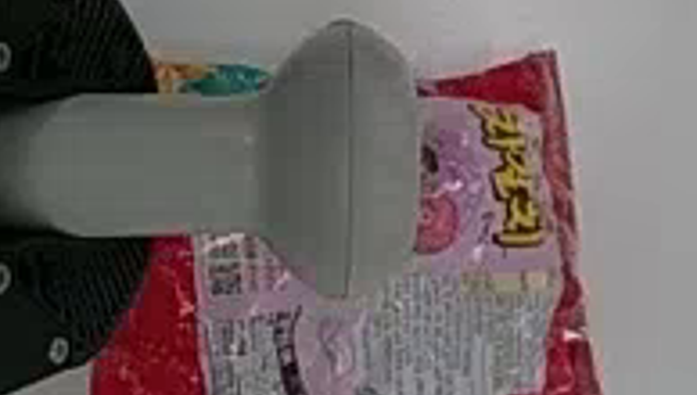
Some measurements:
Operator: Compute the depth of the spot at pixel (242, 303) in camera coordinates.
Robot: Roughly 28.9 cm.
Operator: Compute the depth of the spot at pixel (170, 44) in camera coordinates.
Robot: Roughly 34.0 cm.
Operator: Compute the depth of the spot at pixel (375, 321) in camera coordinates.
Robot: Roughly 31.0 cm.
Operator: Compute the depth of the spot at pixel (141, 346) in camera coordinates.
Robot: Roughly 28.0 cm.
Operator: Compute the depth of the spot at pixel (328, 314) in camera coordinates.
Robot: Roughly 30.2 cm.
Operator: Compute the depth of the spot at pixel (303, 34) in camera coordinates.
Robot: Roughly 36.7 cm.
